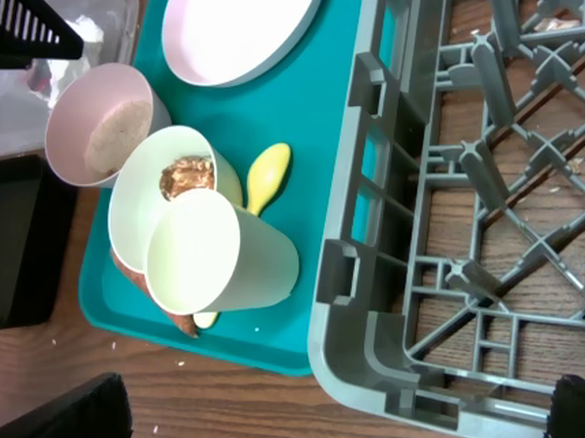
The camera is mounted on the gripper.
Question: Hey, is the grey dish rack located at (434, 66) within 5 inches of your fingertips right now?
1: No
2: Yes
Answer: 1

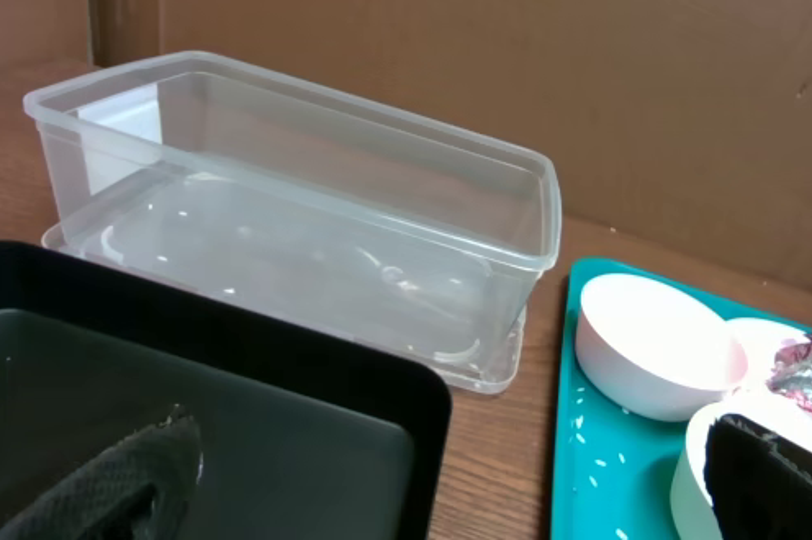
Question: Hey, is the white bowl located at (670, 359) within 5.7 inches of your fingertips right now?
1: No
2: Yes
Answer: 1

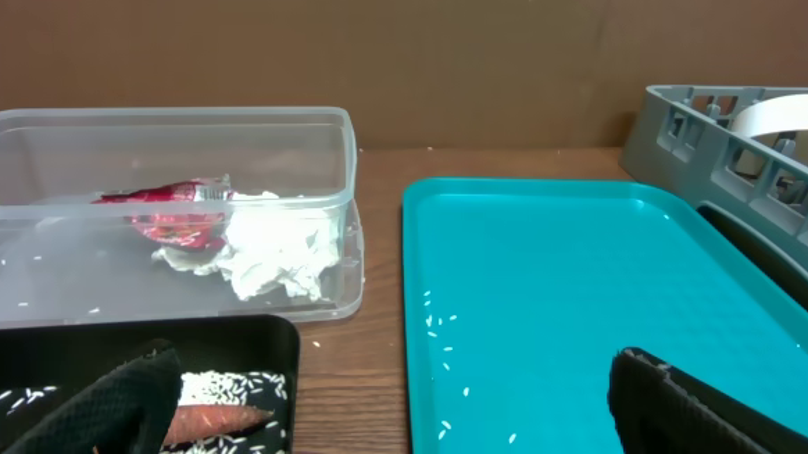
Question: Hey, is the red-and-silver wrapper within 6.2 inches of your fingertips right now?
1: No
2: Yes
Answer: 1

